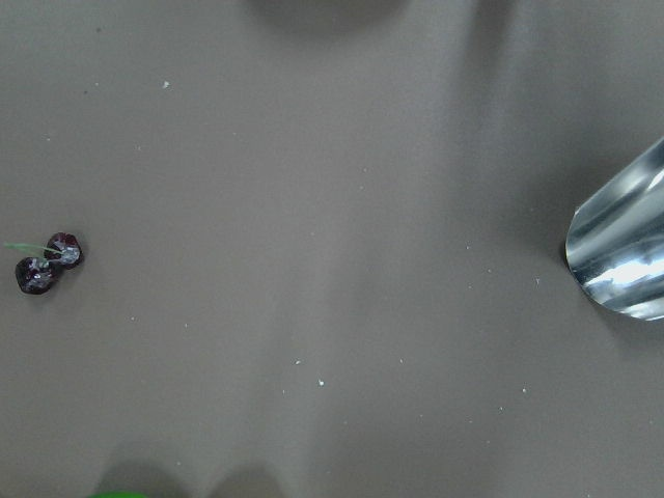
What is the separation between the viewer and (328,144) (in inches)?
12.76

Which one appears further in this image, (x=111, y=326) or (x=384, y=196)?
(x=111, y=326)

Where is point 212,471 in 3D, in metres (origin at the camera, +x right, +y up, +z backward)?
(-0.076, -0.142, -0.303)

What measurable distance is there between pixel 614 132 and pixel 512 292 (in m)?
0.11

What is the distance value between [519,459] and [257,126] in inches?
10.48

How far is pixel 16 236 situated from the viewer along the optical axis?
369 millimetres

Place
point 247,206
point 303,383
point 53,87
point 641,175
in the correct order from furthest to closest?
point 53,87 > point 247,206 > point 303,383 > point 641,175

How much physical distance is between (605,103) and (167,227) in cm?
29.5

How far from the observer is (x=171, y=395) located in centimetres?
31.7

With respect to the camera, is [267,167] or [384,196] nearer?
[384,196]

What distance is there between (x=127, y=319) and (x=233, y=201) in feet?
0.36

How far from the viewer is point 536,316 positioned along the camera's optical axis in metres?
0.28

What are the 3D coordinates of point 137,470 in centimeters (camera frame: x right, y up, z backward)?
(-12.8, -14.6, -31.4)

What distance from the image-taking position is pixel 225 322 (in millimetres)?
318

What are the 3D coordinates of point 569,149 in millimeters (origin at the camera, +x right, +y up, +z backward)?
(142, 59, -289)

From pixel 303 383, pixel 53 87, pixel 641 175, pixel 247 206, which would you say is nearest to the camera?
pixel 641 175

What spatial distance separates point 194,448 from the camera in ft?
1.01

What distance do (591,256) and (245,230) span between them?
0.697 feet

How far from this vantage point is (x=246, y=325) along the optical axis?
31.4cm

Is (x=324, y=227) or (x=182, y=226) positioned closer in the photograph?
(x=324, y=227)

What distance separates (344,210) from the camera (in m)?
0.31

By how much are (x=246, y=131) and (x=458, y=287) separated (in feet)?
0.59

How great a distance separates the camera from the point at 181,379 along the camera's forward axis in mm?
318
